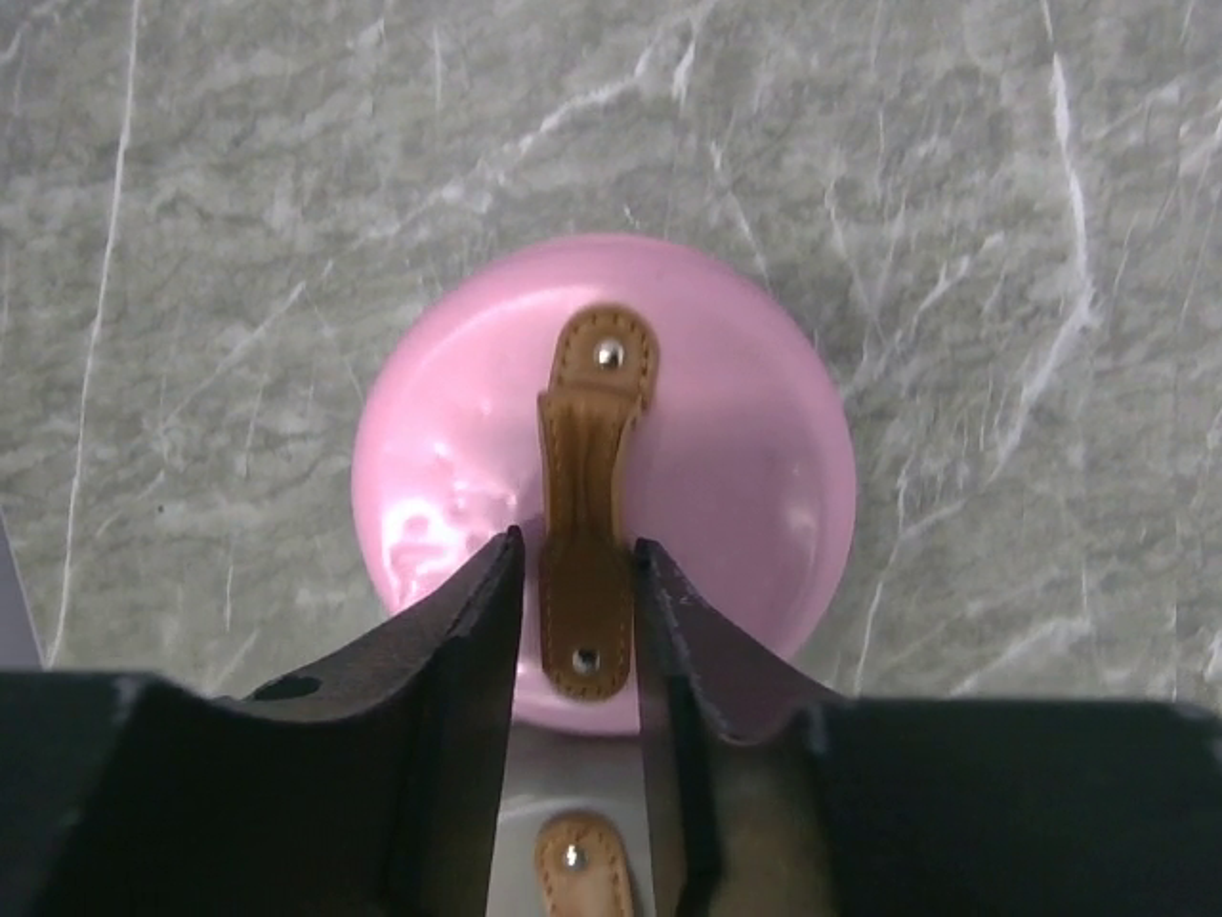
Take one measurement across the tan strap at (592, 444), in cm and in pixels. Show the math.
Actual span ≈ 8.1 cm
Opposite edges: (569, 696), (605, 304)
Span in pixels = sqrt((605 - 569)^2 + (696 - 304)^2) = 394 px
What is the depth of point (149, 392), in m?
0.321
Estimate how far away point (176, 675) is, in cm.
34.4
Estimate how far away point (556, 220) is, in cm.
29.9
